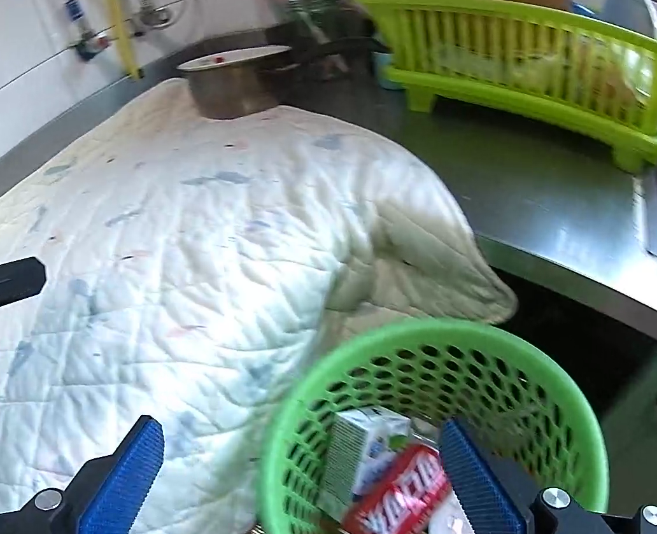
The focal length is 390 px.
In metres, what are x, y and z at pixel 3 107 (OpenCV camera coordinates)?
(-0.518, -0.288, 0.438)

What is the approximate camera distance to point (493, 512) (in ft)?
0.23

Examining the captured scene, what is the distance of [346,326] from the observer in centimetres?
47.3

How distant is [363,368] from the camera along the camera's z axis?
343mm

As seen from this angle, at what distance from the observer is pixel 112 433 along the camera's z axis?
0.22m

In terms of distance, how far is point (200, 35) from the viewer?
0.71m

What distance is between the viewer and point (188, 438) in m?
0.26

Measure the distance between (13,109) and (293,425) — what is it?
2.144 ft

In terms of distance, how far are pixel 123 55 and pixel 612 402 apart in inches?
36.08

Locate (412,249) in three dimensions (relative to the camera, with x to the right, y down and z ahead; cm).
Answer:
(8.1, -1.7, 37.3)

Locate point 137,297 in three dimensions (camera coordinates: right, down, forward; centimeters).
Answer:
(-16.6, 2.4, 31.4)

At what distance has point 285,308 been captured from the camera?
31.4 centimetres

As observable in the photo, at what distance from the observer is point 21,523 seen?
0.157ft

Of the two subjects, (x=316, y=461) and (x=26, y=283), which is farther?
(x=316, y=461)

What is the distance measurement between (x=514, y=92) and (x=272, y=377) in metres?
0.42

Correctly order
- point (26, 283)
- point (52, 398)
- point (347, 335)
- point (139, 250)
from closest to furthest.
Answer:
point (26, 283) → point (52, 398) → point (139, 250) → point (347, 335)

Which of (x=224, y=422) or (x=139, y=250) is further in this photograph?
(x=139, y=250)

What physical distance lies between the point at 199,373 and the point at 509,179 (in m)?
0.35

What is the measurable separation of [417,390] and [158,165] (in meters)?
0.45

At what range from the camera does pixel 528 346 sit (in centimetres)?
30.0

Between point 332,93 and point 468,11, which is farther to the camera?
point 332,93

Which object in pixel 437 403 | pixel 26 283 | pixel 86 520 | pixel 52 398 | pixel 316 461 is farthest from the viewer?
pixel 437 403

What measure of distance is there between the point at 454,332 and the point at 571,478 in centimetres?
16.7
